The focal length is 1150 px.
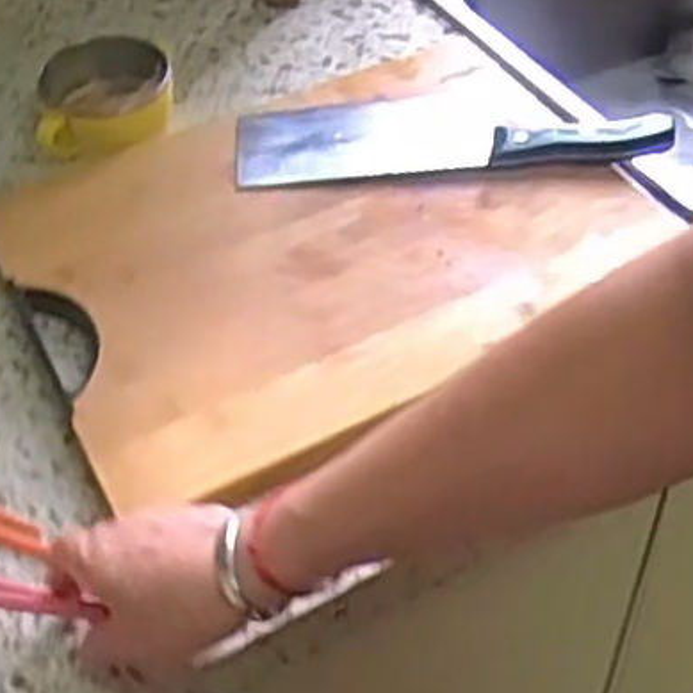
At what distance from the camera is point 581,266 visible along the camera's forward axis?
2.343ft

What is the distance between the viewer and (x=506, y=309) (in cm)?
68.6

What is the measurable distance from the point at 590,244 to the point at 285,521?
1.137 ft

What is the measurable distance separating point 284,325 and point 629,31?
64.7cm

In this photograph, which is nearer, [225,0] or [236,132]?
[236,132]

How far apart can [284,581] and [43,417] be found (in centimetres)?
25.9

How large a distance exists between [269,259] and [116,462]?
176 millimetres

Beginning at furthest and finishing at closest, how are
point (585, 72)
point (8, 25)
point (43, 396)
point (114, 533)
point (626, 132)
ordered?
1. point (585, 72)
2. point (8, 25)
3. point (626, 132)
4. point (43, 396)
5. point (114, 533)

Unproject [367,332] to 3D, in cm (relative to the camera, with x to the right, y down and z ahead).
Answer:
(1.3, -0.9, 67.8)

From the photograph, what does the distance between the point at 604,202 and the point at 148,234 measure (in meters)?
0.300

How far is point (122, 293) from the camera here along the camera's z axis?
71.0 centimetres

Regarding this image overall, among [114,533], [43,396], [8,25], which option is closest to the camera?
[114,533]

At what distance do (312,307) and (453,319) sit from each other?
0.086 meters

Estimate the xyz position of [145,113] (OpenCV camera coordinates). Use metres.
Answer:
(-0.146, -0.169, 0.819)

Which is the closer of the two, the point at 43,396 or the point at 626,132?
the point at 43,396

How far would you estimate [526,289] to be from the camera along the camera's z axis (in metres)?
0.700

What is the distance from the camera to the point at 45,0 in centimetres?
93.1

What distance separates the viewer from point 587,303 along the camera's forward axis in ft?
1.289

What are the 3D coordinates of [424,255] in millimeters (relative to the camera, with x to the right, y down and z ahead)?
(50, -58, 727)

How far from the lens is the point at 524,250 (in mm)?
721

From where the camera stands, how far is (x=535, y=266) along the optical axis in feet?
2.341

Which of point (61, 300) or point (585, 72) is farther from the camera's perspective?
point (585, 72)

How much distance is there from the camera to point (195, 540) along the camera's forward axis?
1.658 ft
